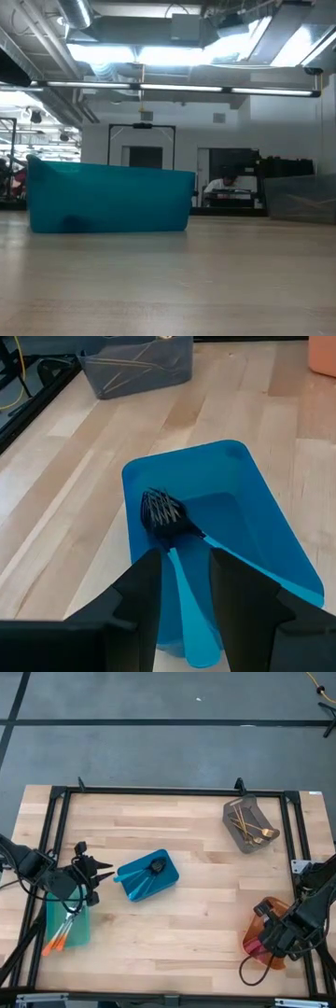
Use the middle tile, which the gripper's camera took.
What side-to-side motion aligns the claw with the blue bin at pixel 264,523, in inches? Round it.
That's 4 inches to the right.

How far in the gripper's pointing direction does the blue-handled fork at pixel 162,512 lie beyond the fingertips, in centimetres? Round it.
Approximately 20 centimetres.

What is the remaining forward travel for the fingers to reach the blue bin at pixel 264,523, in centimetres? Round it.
Looks like 16 centimetres.

